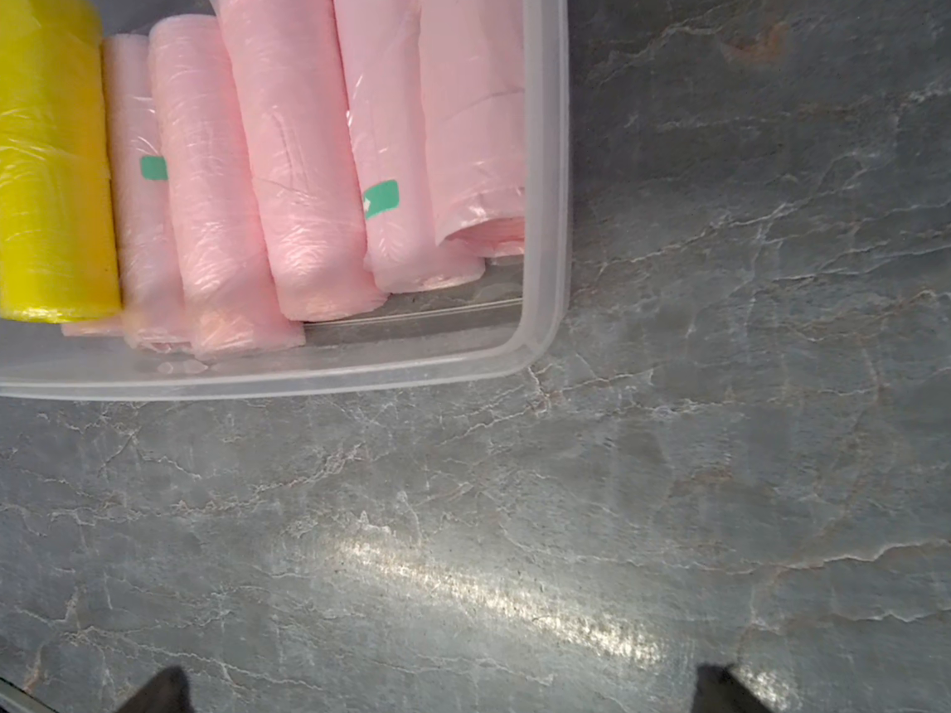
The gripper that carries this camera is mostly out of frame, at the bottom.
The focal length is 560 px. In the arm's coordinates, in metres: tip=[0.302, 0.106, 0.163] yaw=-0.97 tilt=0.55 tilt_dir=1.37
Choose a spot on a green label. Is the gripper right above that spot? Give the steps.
Green label: at (385, 195)
Spot straight below the gripper: (578, 490)
Error right in the image ≈ -0.068 m
Error up in the image ≈ 0.110 m
Image right, in the arm's axes = (cos(yaw), sin(yaw)) = (cos(-0.97), sin(-0.97)) = (0.565, -0.825)
Image up, in the arm's axes = (-sin(yaw), cos(yaw)) = (0.825, 0.565)
Move = error right * image right + error up * image up = -0.068 * (0.565, -0.825) + 0.110 * (0.825, 0.565) = (0.052, 0.118) m
Target = tip + move = (0.302, 0.106) + (0.052, 0.118) = (0.354, 0.224) m
Distance to move = sqrt(0.052^2 + 0.118^2) = 0.129 m
Lined up (within 0.02 m)? 0.129 >= 0.02, so no
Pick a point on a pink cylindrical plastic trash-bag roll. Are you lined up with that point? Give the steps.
Pink cylindrical plastic trash-bag roll: at (230, 294)
Spot straight below the gripper: (578, 490)
Error right in the image ≈ -0.141 m
Error up in the image ≈ 0.076 m
Image right, in the arm's axes = (cos(yaw), sin(yaw)) = (cos(-0.97), sin(-0.97)) = (0.565, -0.825)
Image up, in the arm's axes = (-sin(yaw), cos(yaw)) = (0.825, 0.565)
Move = error right * image right + error up * image up = -0.141 * (0.565, -0.825) + 0.076 * (0.825, 0.565) = (-0.017, 0.159) m
Target = tip + move = (0.302, 0.106) + (-0.017, 0.159) = (0.285, 0.265) m
Distance to move = sqrt((-0.017)^2 + 0.159^2) = 0.160 m
Lined up (within 0.02 m)? 0.160 >= 0.02, so no
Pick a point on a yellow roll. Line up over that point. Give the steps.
Yellow roll: at (36, 146)
Spot straight below the gripper: (578, 490)
Error right in the image ≈ -0.209 m
Error up in the image ≈ 0.131 m
Image right, in the arm's axes = (cos(yaw), sin(yaw)) = (cos(-0.97), sin(-0.97)) = (0.565, -0.825)
Image up, in the arm's axes = (-sin(yaw), cos(yaw)) = (0.825, 0.565)
Move = error right * image right + error up * image up = -0.209 * (0.565, -0.825) + 0.131 * (0.825, 0.565) = (-0.010, 0.246) m
Target = tip + move = (0.302, 0.106) + (-0.010, 0.246) = (0.292, 0.352) m
Distance to move = sqrt((-0.010)^2 + 0.246^2) = 0.246 m
Lined up already (within 0.02 m)? 0.246 >= 0.02, so no
